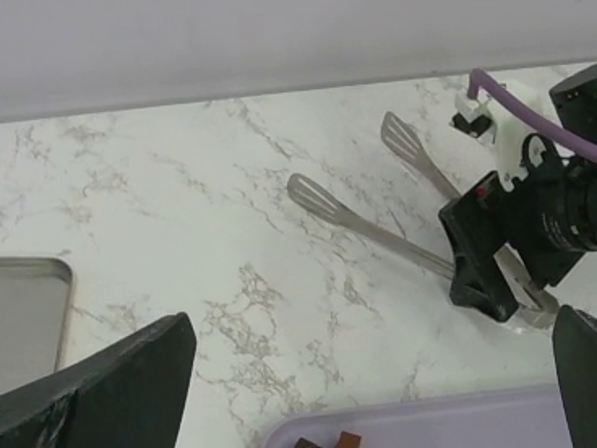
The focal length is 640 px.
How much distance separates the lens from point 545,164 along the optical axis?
1.428 ft

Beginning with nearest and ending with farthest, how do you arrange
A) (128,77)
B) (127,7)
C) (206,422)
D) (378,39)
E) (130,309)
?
(206,422)
(130,309)
(127,7)
(128,77)
(378,39)

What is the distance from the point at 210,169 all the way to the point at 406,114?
0.772 feet

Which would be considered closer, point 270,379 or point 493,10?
point 270,379

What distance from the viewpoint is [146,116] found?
676 millimetres

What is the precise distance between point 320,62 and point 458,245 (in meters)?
0.361

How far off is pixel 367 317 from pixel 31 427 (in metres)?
0.466

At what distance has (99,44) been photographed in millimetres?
653

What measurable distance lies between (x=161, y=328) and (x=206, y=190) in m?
0.490

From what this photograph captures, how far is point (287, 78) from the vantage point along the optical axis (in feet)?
2.463

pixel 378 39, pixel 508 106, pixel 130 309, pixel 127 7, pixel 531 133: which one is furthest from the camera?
pixel 378 39

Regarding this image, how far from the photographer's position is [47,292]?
532mm

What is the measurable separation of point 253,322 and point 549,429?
0.253 meters

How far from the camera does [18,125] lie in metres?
0.650

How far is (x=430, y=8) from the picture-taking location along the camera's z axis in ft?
2.397

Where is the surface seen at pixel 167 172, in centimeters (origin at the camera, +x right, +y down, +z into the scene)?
(-12.2, -4.8, 62.7)

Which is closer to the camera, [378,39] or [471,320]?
[471,320]

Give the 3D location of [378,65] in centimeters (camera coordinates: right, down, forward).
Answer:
(9.9, -19.2, 77.6)

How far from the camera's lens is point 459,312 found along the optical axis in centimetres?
54.9

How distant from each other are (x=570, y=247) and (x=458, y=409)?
0.515 ft

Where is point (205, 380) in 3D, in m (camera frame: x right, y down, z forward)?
(-0.070, 0.119, 0.491)

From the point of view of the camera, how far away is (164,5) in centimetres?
63.9

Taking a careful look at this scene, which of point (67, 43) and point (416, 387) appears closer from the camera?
point (416, 387)
